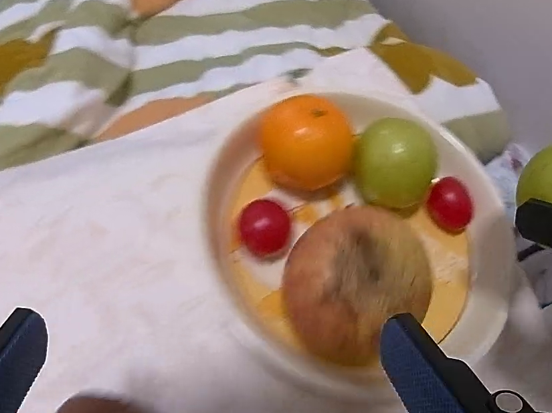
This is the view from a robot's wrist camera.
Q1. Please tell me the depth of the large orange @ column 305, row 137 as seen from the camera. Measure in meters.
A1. Roughly 0.22 m from the viewpoint.

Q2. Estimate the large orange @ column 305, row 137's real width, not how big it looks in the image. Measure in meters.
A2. Around 0.05 m, I'd say.

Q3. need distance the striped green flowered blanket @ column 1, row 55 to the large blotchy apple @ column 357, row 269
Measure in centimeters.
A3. Roughly 60 cm in a straight line.

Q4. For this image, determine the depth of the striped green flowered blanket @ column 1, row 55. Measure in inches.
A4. 21 in.

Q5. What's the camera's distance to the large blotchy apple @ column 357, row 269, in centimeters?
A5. The large blotchy apple @ column 357, row 269 sits about 16 cm away.

